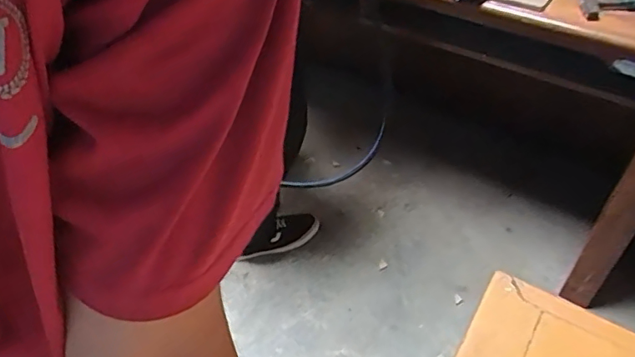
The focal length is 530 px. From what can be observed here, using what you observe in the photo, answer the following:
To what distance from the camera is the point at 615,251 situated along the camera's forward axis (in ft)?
4.395

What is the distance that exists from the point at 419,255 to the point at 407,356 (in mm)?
306

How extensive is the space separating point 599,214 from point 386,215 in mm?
567

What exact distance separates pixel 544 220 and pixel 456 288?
0.335m

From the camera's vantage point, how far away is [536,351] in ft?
1.729

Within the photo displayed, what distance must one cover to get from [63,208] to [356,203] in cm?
142.3

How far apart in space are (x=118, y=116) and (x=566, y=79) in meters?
1.051

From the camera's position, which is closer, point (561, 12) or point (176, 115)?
point (176, 115)

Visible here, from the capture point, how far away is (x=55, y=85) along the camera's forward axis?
0.200 meters

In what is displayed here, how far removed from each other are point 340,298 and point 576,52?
83.0 centimetres

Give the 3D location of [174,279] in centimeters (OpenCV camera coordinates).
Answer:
(-6.9, 4.9, 25.3)

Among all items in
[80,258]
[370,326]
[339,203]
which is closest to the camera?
[80,258]

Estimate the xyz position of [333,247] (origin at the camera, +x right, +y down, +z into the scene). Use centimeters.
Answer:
(4.4, 20.0, 155.8)

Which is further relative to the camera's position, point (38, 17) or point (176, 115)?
point (176, 115)

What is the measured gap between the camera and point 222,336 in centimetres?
30.6

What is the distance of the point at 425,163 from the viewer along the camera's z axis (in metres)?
1.686

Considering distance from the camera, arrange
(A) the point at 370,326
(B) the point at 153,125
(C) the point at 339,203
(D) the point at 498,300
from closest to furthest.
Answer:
(B) the point at 153,125
(D) the point at 498,300
(A) the point at 370,326
(C) the point at 339,203

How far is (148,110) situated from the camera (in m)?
0.205

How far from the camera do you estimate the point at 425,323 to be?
56.88 inches

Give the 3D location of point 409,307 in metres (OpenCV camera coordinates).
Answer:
(0.251, 0.355, 1.500)

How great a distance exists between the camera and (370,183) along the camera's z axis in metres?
1.647

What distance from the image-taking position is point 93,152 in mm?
210

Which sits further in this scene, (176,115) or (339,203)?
(339,203)
